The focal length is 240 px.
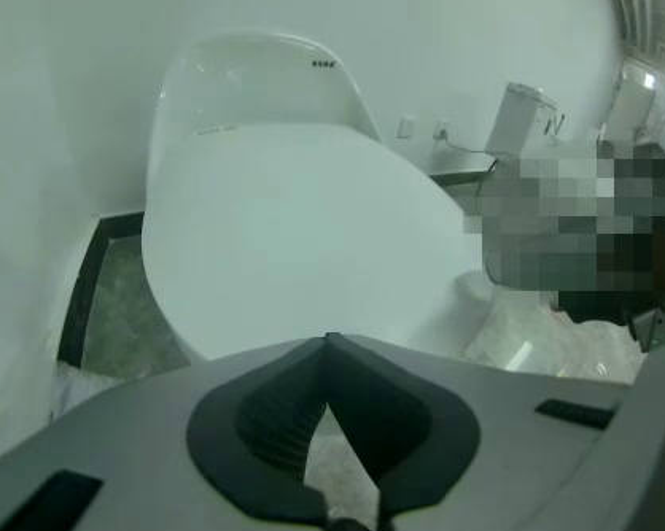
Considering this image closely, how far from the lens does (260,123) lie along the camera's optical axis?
348 millimetres

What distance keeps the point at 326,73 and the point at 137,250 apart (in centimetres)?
75.7

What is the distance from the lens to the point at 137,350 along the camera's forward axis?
1.509 feet

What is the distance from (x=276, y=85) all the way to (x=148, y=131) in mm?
449

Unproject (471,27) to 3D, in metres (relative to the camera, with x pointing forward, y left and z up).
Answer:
(0.597, -0.587, 0.915)

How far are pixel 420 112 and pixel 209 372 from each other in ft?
3.489

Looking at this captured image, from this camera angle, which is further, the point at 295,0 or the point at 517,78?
the point at 517,78

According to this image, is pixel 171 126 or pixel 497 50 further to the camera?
pixel 497 50

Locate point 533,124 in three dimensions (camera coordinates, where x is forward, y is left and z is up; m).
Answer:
(0.617, -0.727, 0.461)

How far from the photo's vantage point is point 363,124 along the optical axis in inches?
15.82

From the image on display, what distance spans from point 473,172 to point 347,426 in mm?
1554

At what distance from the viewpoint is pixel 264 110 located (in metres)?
0.345

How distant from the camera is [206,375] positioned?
72 mm

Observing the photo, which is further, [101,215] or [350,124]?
[101,215]

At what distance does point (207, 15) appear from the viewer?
0.342 metres

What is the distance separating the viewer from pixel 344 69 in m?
0.360

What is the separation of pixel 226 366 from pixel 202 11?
2.430ft

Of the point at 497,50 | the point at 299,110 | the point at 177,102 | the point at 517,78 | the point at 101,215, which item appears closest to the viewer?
the point at 177,102

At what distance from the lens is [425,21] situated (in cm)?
54.0

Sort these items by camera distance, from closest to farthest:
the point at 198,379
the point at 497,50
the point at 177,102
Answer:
1. the point at 198,379
2. the point at 177,102
3. the point at 497,50

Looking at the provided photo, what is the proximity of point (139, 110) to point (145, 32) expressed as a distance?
0.207m

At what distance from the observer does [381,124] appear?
791 mm

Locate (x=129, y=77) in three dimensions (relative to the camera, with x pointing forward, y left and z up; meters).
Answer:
(0.365, 0.515, 0.454)
